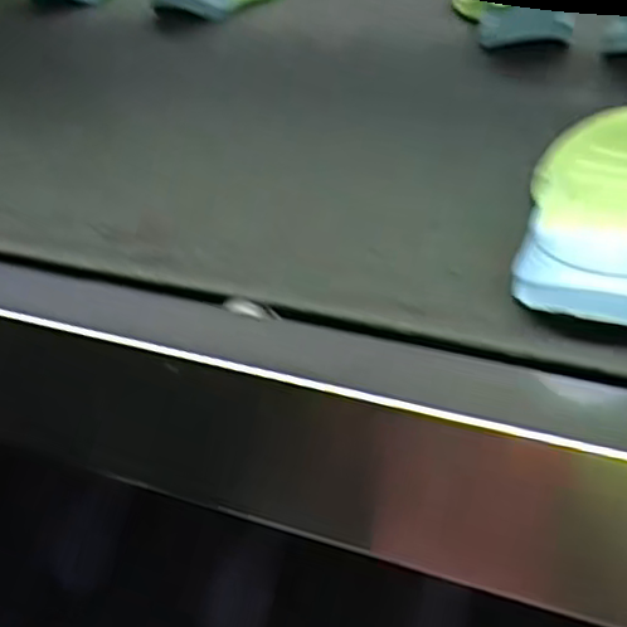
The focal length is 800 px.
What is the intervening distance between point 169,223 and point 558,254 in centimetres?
22.4

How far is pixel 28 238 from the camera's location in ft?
1.477

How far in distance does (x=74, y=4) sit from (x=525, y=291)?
2.529ft

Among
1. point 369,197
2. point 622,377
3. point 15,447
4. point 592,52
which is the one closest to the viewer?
point 622,377

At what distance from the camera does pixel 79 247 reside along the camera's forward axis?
1.459 ft

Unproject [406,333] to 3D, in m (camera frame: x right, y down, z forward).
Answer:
(0.043, 0.009, 0.373)

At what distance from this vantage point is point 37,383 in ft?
2.795

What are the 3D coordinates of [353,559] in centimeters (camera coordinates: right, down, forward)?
(3.9, 24.4, 77.9)

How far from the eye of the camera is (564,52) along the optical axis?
74.5cm

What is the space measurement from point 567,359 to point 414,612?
461mm

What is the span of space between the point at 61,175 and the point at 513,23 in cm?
44.6

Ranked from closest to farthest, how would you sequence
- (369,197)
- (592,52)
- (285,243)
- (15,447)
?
(285,243)
(369,197)
(592,52)
(15,447)

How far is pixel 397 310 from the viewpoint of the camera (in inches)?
15.05

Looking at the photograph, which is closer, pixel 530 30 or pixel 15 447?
pixel 530 30

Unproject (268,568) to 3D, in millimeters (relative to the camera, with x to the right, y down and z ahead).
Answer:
(-45, 258, 789)

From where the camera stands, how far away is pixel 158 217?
0.476 m

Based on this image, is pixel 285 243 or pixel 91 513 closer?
pixel 285 243

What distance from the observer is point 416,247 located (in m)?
0.445

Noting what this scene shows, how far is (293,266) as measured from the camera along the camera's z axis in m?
0.423

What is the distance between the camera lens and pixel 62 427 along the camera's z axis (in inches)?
33.95

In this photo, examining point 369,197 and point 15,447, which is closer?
point 369,197

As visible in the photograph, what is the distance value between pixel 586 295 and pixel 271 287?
0.490 feet

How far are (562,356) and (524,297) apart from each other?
0.113 feet
